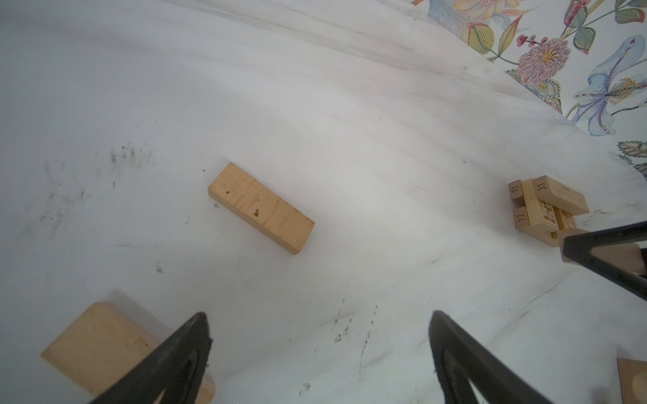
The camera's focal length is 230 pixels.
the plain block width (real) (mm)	27
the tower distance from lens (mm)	277
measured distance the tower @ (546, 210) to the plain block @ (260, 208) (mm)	338
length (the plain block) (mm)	75
